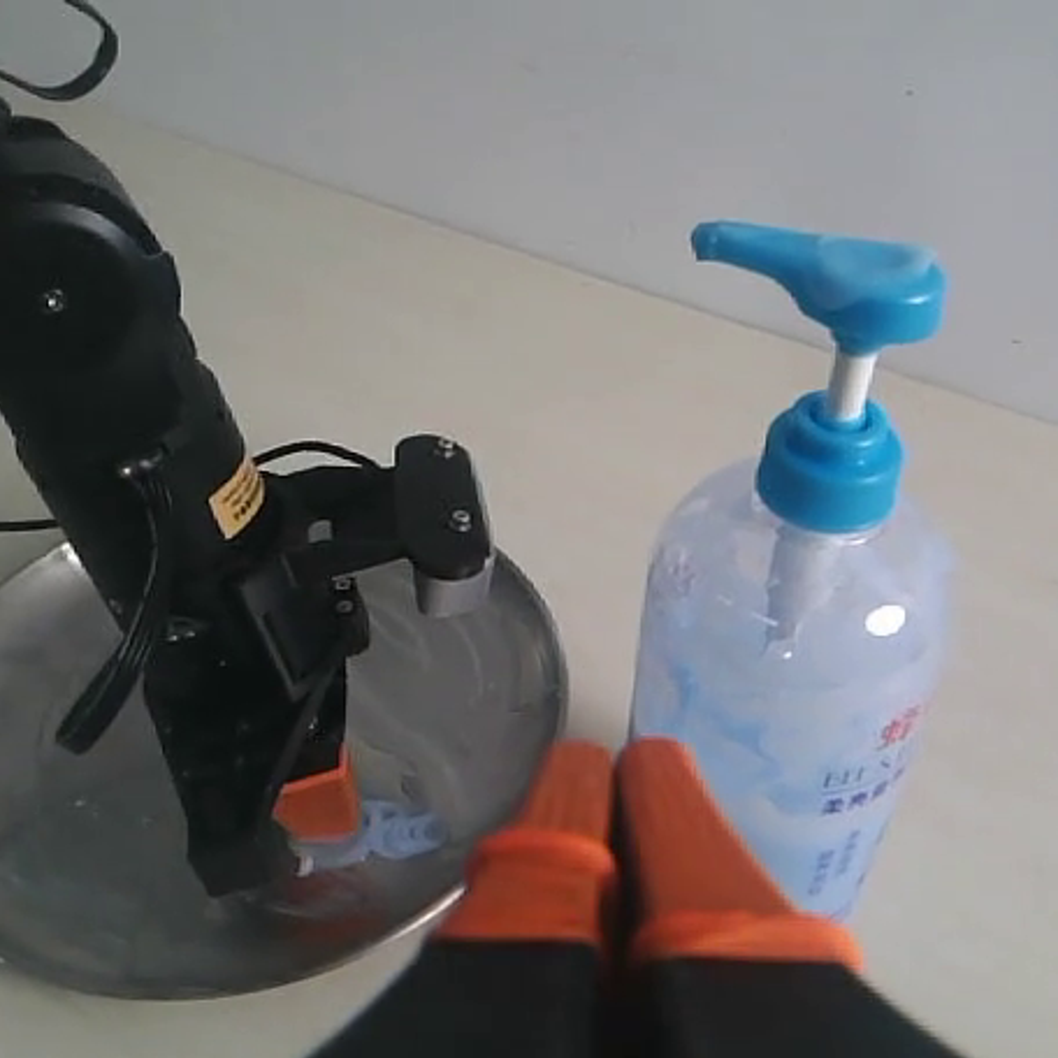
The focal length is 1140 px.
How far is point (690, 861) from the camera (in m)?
0.09
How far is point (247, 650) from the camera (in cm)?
34.9
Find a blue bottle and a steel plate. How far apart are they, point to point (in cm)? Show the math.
Blue bottle: pixel (790, 662), depth ≈ 29.8 cm
Steel plate: pixel (1, 801), depth ≈ 44.0 cm
Difference in the image plane ≈ 28.7 cm
Depth difference = 44.0 - 29.8 = 14.2 cm
Total distance = √(difference in the image plane² + depth difference²) = √(28.7² + 14.2²) = 32.0 cm
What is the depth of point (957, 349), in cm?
68.0
